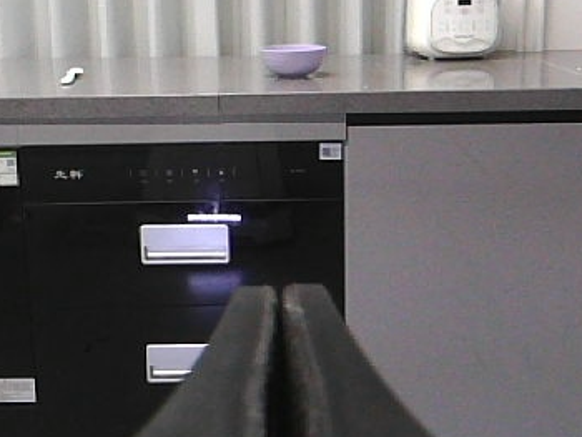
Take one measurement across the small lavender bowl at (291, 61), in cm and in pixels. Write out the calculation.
Actual span ≈ 11.7 cm
Edges: (263, 61), (323, 61)
Span in pixels = 323 - 263 = 60 px
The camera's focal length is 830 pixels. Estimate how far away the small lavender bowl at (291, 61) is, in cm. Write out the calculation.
Depth = focal length * actual span / span in pixels = 830 * 11.7 / 60 = 161.8 cm
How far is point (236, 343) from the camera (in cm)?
9.8
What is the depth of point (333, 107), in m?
1.451
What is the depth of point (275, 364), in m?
0.096
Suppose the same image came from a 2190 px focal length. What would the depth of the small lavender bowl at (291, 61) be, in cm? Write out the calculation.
Depth = focal length * actual span / span in pixels = 2190 * 11.7 / 60 = 427.1 cm
